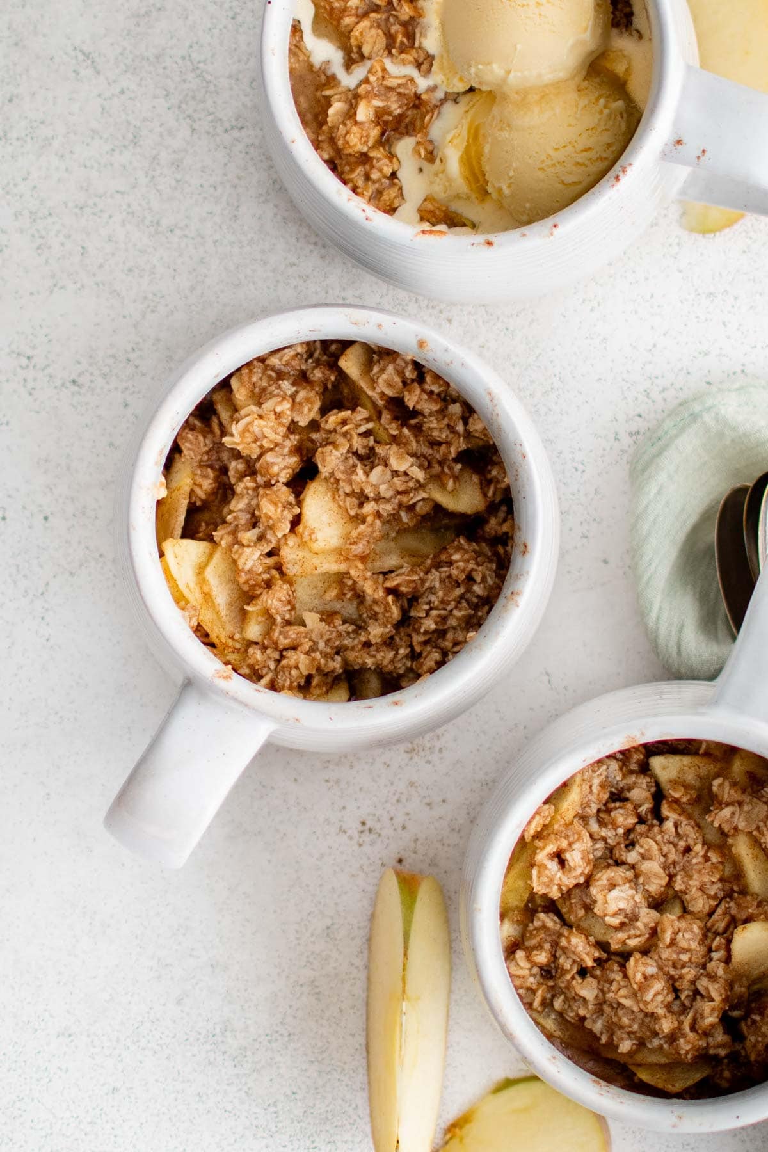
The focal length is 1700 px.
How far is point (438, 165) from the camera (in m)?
0.451
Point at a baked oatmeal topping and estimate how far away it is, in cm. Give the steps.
Location: (334, 521)
Opposite edges: (289, 348), (379, 694)
Size in pixels = sqrt((379 - 289)^2 + (694 - 348)^2) = 358 px
Real size ≈ 9.4 cm
Depth = focal length * real size / size in pixels = 1700 * 9.4 / 358 = 44.6 cm
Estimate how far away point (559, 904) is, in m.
0.452
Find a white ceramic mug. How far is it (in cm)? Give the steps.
Location: (262, 712)
Opposite edges: (137, 850), (469, 352)
Size in pixels = sqrt((469 - 137)^2 + (850 - 352)^2) = 599 px
Real size ≈ 15.1 cm
Depth = focal length * real size / size in pixels = 1700 * 15.1 / 599 = 42.9 cm
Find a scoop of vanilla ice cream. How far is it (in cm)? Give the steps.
Location: (555, 143)
Opposite edges: (491, 192), (624, 90)
Size in pixels = sqrt((624 - 491)^2 + (192 - 90)^2) = 168 px
Real size ≈ 4.4 cm
Depth = focal length * real size / size in pixels = 1700 * 4.4 / 168 = 44.5 cm
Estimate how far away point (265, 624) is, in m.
0.445
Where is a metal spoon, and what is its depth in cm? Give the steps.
Location: (733, 557)
Opposite edges: (731, 489), (736, 635)
Size in pixels = sqrt((736 - 731)^2 + (635 - 489)^2) = 146 px
Real size ≈ 4.2 cm
Depth = focal length * real size / size in pixels = 1700 * 4.2 / 146 = 48.9 cm
